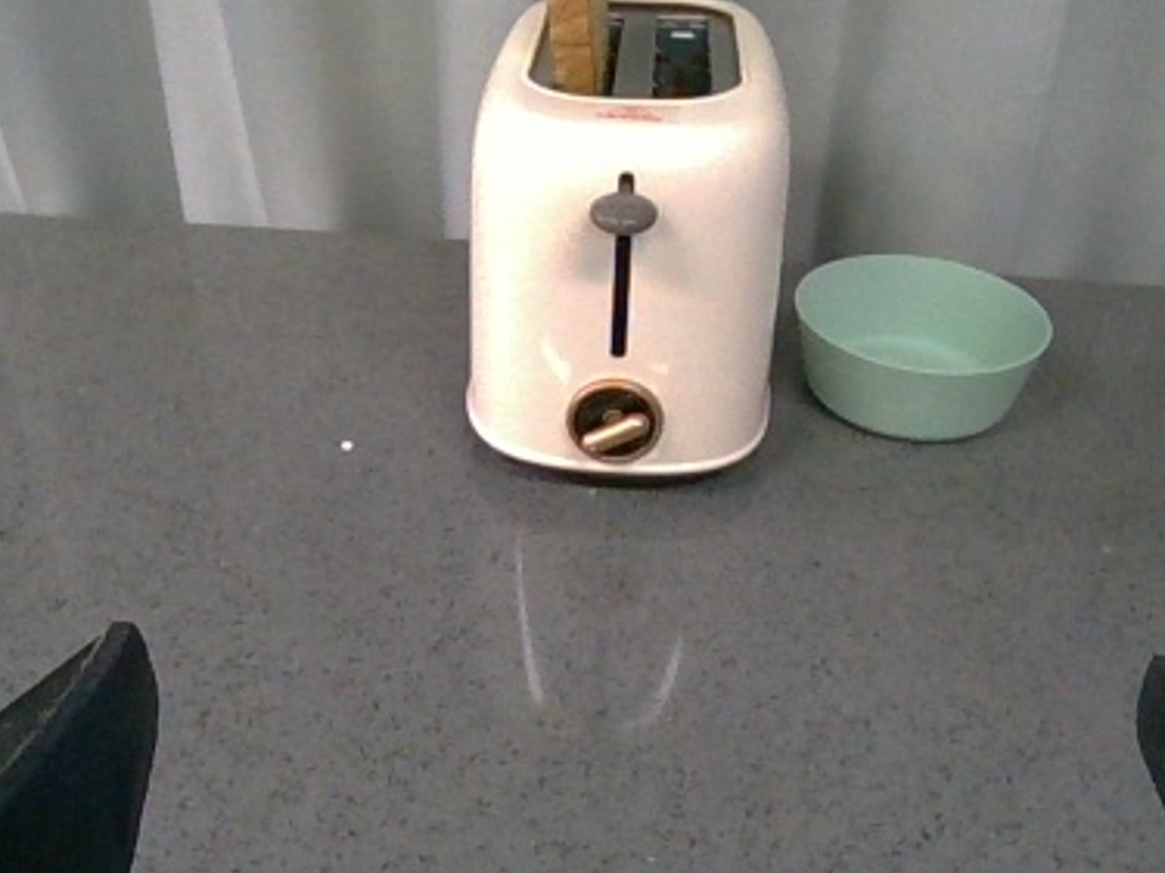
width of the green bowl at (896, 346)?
Approximately 4.3 in.
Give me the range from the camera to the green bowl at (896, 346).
Approximately 25.5 in.
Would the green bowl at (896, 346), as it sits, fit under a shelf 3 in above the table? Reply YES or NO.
YES.
